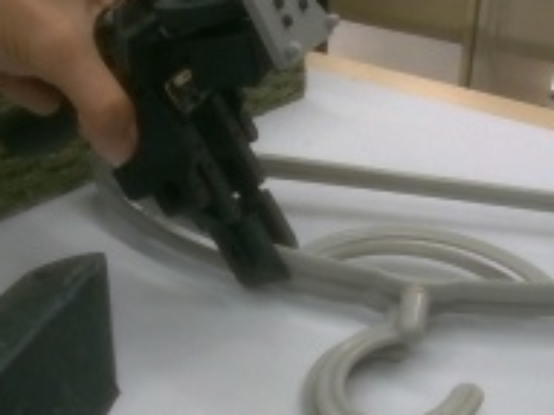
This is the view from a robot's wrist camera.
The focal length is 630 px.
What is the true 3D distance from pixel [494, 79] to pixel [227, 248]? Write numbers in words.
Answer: one thousand five hundred ninety-four millimetres
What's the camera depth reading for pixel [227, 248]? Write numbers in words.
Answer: three hundred millimetres
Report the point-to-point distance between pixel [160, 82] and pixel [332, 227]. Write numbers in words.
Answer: one hundred fifty millimetres
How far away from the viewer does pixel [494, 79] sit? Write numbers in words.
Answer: one thousand seven hundred twenty-four millimetres
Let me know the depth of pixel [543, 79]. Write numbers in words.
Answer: one thousand six hundred thirty-three millimetres
